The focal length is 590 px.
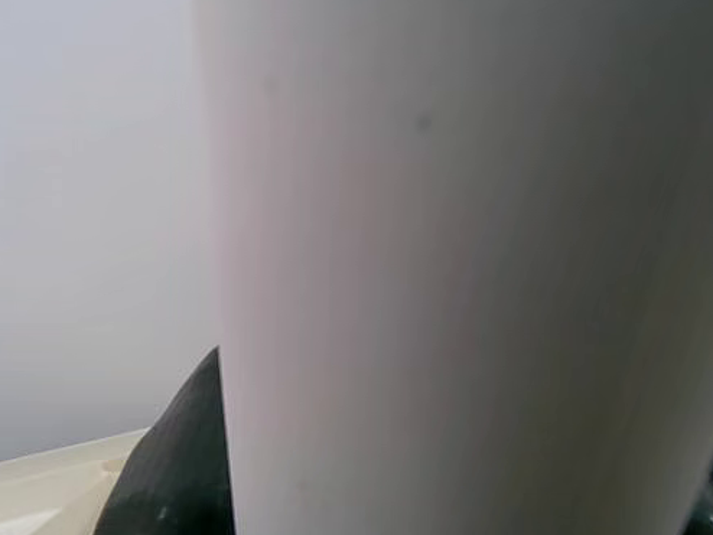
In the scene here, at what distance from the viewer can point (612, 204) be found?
4.5cm

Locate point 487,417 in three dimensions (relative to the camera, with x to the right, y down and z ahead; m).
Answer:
(0.011, 0.013, 0.050)

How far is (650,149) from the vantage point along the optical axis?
0.145ft

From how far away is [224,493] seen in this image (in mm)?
61

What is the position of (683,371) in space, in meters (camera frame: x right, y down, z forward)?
(0.030, 0.009, 0.053)

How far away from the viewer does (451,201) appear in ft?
0.148

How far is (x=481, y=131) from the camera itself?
4.3cm

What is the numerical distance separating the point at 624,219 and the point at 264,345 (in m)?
0.033

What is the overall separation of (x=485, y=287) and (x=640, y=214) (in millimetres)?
13

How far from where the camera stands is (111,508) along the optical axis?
59 millimetres

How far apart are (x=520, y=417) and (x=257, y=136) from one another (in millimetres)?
33

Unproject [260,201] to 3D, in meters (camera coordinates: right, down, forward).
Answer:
(-0.009, -0.006, 0.052)

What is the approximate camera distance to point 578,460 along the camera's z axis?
0.174 ft

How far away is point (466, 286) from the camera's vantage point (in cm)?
4.7

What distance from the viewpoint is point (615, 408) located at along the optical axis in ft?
0.170

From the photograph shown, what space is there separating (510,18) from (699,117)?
0.053ft

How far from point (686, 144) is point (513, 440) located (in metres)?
0.027
